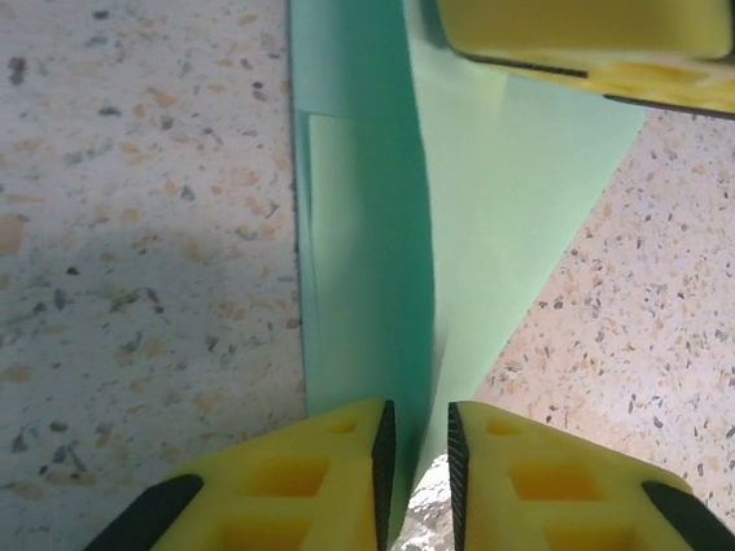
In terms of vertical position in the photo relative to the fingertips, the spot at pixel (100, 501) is further down.
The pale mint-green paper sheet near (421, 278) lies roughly 2.8cm from the fingertips.
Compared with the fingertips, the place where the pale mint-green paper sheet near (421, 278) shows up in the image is higher.
